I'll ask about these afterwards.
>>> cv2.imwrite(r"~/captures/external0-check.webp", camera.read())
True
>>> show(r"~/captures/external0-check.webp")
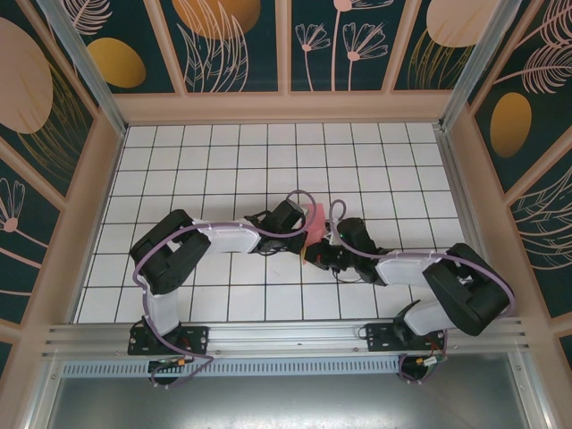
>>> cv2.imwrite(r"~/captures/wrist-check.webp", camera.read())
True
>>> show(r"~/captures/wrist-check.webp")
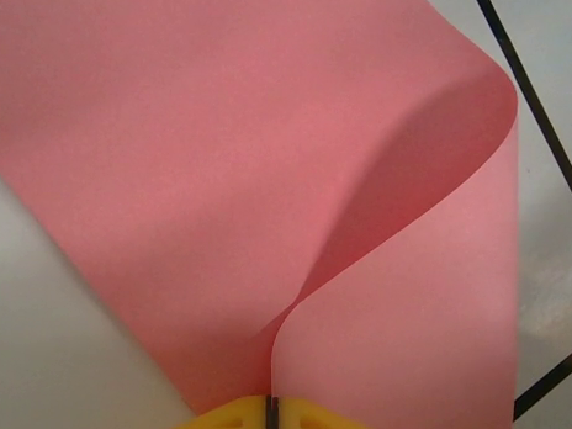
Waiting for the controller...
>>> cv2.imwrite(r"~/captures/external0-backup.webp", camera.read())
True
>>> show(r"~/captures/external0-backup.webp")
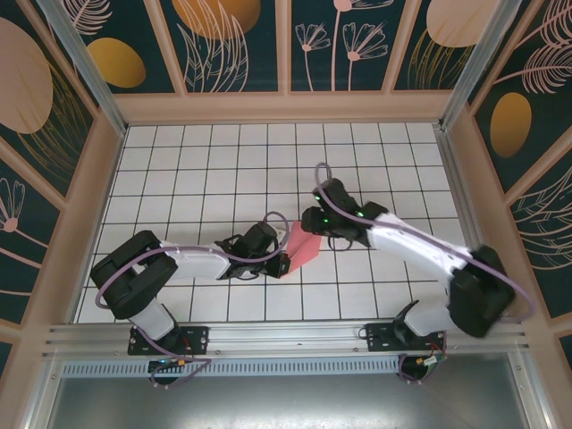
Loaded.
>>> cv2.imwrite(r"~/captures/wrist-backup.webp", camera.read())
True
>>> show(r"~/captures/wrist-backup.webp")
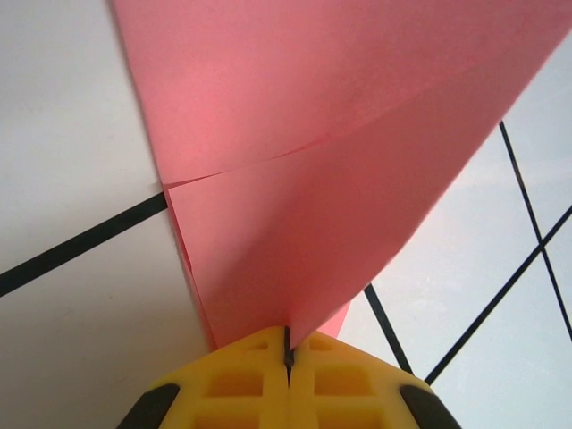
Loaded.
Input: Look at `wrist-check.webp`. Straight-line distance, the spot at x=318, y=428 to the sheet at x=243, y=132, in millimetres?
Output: 56 mm
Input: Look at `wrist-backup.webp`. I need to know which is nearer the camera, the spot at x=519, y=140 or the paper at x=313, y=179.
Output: The paper at x=313, y=179
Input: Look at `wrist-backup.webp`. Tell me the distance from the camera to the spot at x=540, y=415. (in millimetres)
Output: 163 mm
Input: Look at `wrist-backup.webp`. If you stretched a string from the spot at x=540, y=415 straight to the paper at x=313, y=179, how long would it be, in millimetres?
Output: 162 mm
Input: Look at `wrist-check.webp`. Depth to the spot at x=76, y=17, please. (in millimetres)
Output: 90 mm
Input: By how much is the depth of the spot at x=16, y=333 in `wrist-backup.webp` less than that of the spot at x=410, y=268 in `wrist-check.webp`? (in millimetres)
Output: 33 mm
